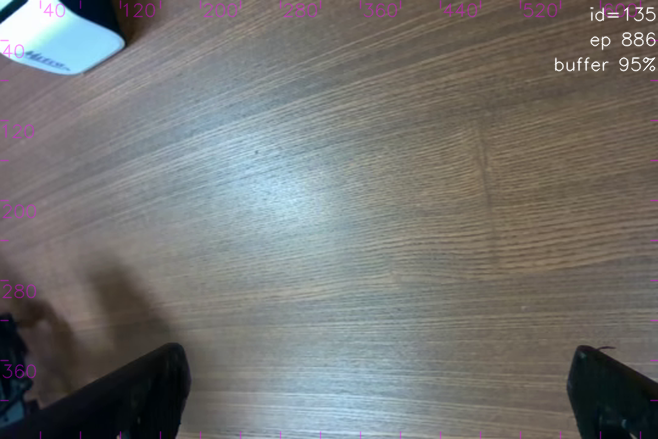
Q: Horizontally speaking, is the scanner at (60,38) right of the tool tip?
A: no
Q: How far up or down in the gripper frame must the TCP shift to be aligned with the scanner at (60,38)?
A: 0.072 metres up
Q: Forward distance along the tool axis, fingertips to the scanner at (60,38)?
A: 0.263 metres
